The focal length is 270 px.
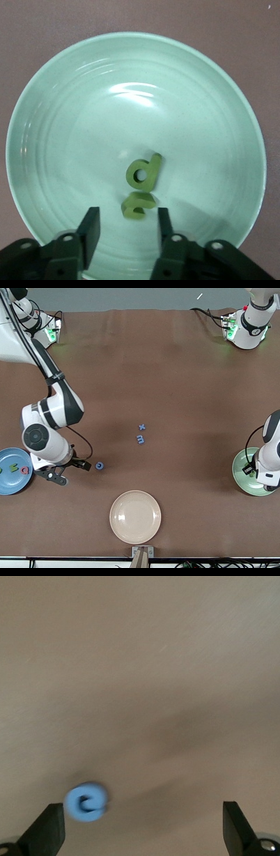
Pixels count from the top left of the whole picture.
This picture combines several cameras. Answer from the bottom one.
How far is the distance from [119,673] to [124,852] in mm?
153

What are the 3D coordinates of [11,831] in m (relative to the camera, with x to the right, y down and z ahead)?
(-0.112, 0.101, 0.246)

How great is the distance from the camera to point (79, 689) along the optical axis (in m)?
0.221

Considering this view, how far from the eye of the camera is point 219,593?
0.196 metres

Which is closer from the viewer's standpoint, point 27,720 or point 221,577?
point 221,577

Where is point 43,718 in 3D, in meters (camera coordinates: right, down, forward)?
(-0.079, 0.002, 0.228)

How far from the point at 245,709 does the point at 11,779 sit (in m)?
0.204

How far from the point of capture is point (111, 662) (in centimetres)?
21.4

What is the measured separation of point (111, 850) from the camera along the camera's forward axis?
0.237 m

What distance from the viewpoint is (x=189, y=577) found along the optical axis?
19.8cm

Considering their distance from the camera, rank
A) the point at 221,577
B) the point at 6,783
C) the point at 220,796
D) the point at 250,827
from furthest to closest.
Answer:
the point at 6,783
the point at 220,796
the point at 221,577
the point at 250,827

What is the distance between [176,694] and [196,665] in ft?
0.090

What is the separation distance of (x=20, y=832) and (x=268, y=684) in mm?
242

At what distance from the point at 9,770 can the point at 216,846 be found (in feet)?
0.612

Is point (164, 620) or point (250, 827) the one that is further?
point (164, 620)

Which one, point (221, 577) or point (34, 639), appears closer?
point (221, 577)

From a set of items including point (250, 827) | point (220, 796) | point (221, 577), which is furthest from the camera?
point (220, 796)

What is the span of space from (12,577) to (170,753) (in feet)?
0.611

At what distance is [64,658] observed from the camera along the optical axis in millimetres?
219

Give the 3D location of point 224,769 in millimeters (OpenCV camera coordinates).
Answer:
(69, 43, 215)

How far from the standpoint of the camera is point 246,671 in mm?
202

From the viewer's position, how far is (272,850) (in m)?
0.098

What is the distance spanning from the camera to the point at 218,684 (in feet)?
0.676
